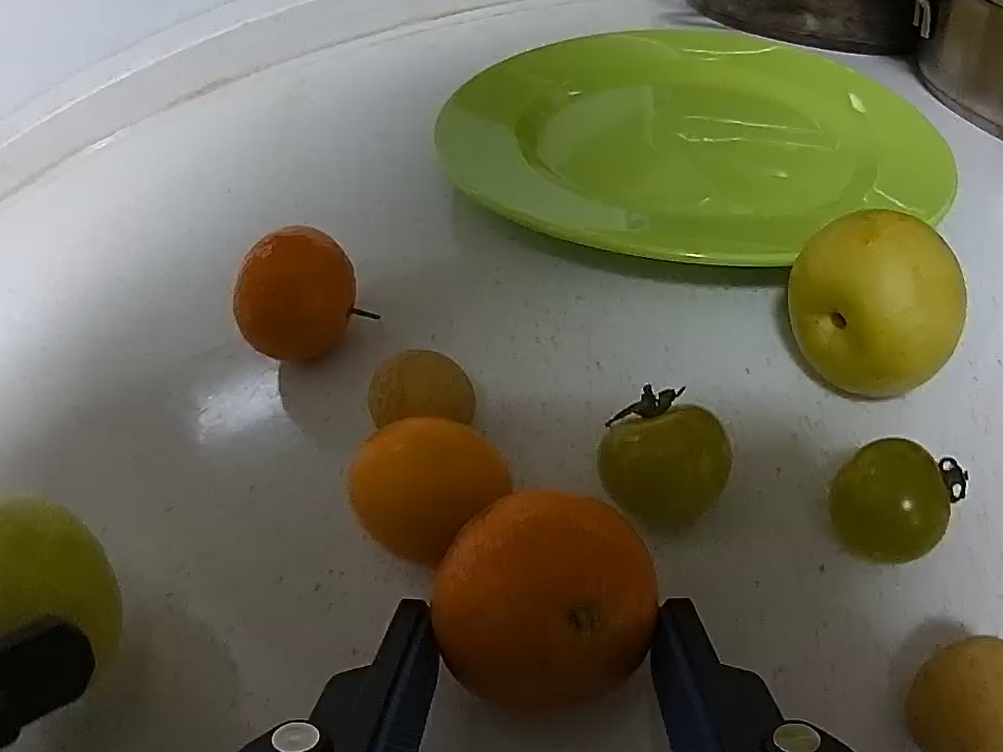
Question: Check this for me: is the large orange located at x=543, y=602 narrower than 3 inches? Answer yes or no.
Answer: yes

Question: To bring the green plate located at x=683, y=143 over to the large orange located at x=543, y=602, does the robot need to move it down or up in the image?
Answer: down

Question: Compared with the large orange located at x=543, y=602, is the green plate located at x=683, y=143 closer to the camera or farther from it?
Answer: farther

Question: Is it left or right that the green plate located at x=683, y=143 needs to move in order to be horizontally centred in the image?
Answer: left

